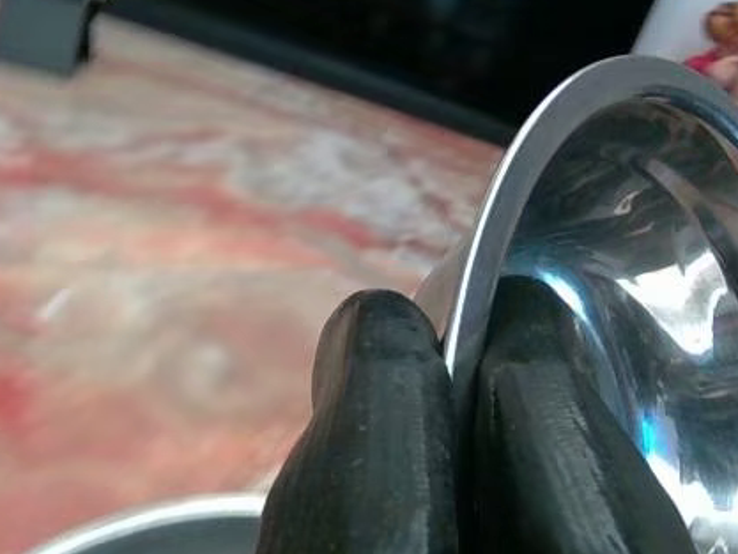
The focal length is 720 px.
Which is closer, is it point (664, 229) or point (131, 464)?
point (664, 229)

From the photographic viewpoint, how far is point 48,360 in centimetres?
30.0

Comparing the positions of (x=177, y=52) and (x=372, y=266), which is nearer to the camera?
(x=372, y=266)

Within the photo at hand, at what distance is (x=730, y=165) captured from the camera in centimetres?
15.6

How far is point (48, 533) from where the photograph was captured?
230 mm

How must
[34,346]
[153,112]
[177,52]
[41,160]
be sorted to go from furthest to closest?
[177,52], [153,112], [41,160], [34,346]

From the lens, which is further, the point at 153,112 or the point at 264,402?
the point at 153,112

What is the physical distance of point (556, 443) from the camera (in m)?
0.064

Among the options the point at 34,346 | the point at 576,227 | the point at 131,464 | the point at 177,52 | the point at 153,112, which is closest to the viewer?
the point at 576,227

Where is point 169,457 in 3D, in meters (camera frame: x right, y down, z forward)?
(-0.075, 0.068, 0.273)

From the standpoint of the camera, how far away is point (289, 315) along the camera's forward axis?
1.256 feet

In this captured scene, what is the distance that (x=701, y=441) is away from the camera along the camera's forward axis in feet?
0.593

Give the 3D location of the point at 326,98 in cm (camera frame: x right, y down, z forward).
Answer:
(-4.5, -19.6, 79.0)

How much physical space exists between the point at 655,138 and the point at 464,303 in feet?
0.279

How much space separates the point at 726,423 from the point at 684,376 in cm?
1.6

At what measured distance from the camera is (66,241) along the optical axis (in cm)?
38.4

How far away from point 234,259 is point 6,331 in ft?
0.457

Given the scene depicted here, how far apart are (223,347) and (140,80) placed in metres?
0.400

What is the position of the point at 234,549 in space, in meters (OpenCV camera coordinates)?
(-0.040, 0.082, 0.214)

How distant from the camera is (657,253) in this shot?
0.565 feet

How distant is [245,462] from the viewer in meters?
0.282

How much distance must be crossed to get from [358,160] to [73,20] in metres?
0.257
